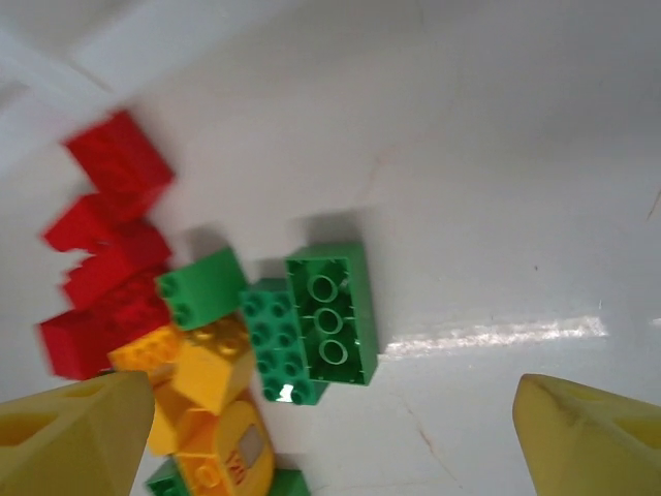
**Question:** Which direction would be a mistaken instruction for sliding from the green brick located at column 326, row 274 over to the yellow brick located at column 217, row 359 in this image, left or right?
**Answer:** Right

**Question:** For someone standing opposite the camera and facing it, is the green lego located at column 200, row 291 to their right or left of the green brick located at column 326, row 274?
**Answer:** Right

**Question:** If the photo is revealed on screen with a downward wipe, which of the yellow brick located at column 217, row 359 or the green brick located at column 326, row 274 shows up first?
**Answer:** The green brick

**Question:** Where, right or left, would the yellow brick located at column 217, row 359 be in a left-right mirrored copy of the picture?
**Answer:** Right

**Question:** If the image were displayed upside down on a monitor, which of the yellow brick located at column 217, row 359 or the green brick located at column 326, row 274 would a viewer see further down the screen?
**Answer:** The green brick

